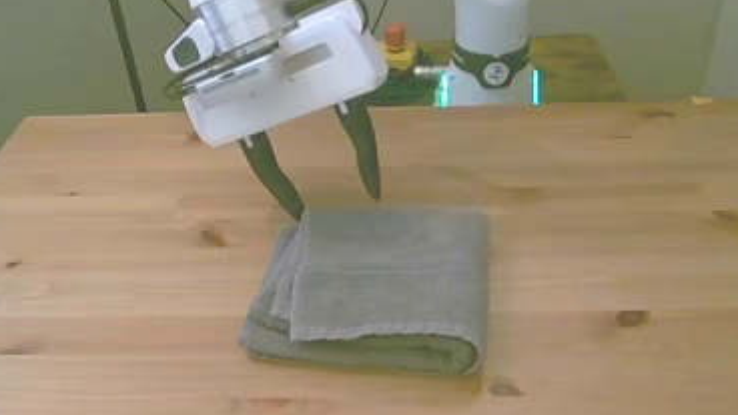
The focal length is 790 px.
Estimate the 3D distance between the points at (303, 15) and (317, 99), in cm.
7.4
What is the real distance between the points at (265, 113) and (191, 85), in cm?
7.6
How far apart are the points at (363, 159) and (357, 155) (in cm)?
0.7
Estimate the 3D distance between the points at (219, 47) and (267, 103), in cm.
6.8
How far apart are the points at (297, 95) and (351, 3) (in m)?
0.097
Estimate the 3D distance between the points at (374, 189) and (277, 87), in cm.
12.9
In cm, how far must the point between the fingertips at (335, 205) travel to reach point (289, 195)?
4.7
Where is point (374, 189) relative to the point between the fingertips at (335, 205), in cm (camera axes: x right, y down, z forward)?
3.7, -1.6, -2.9
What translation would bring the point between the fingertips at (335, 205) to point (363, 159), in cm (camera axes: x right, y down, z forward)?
2.8, -4.4, -4.2
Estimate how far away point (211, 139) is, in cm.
75.9
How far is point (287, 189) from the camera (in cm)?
76.9
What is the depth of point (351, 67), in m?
0.678
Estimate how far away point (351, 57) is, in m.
0.675
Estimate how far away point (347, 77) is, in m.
0.683
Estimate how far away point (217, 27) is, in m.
0.679
